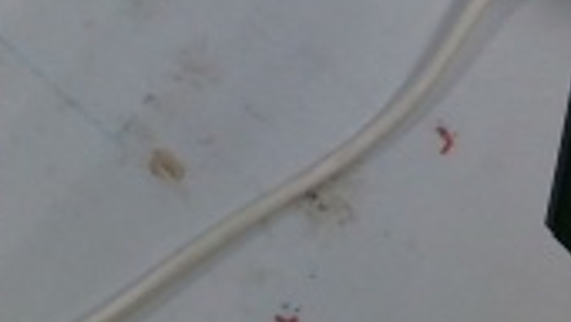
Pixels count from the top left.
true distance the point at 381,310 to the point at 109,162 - 125 mm.
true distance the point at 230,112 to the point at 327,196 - 52 mm.
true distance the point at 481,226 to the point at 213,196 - 108 mm.
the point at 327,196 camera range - 301 mm.
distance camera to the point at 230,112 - 299 mm.
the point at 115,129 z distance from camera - 297 mm.
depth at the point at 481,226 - 304 mm.
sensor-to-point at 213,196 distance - 299 mm.
